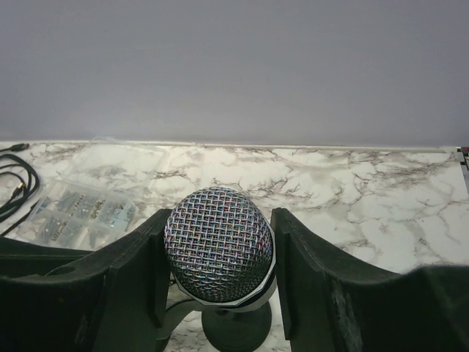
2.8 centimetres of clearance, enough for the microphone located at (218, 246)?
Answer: no
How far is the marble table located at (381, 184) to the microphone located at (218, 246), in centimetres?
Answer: about 49.9 centimetres
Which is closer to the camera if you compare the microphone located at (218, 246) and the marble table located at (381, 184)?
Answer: the microphone
